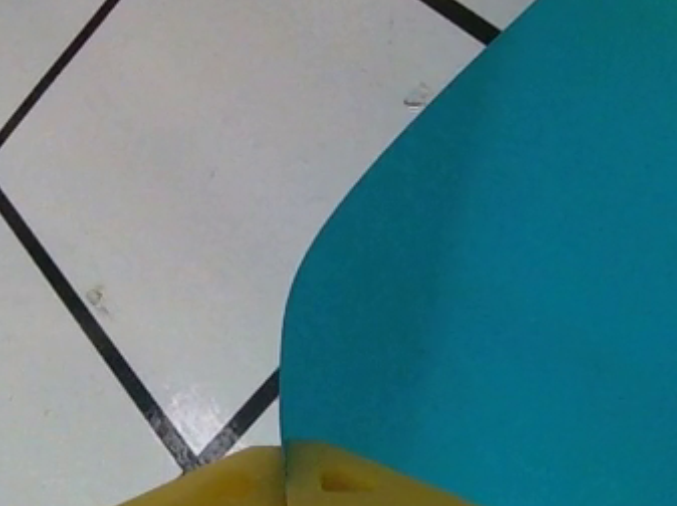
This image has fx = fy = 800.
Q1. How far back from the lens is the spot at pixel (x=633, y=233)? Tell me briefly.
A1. 12.7 centimetres.

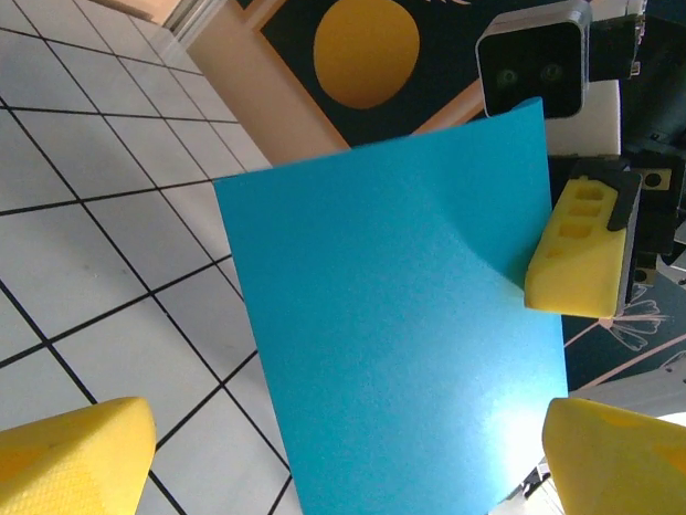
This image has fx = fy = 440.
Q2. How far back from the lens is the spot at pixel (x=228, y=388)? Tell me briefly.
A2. 38.1 centimetres.

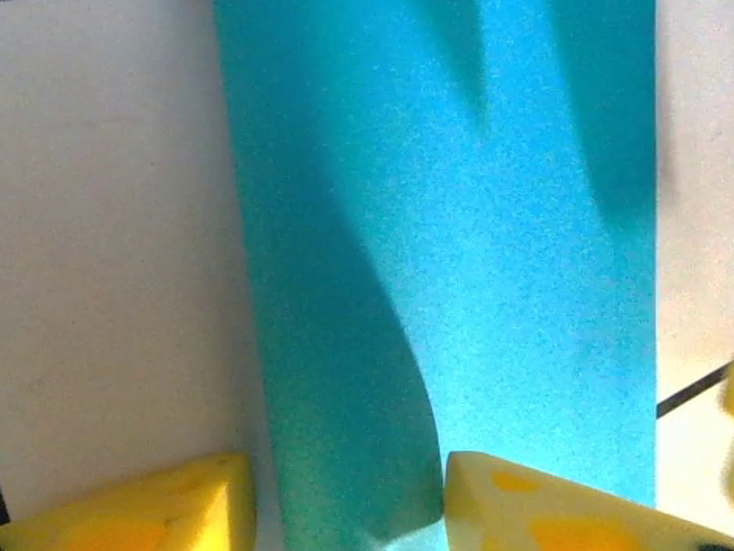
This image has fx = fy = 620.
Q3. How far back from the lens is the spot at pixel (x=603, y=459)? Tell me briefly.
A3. 13.8 centimetres.

